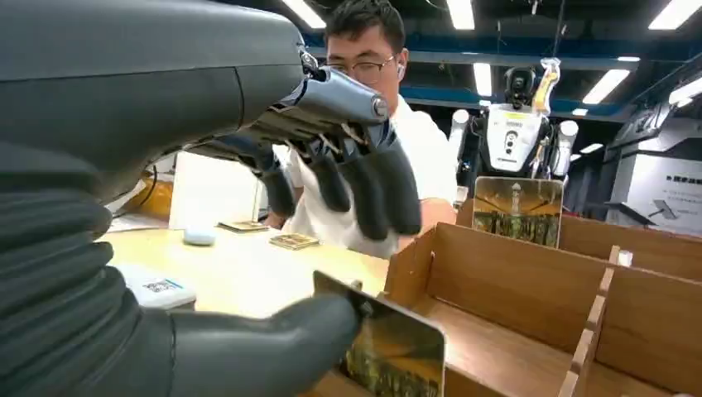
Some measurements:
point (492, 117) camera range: 1.89 metres.
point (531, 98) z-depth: 1.89 metres.
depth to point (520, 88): 1.93 metres.
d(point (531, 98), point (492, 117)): 0.23 metres.
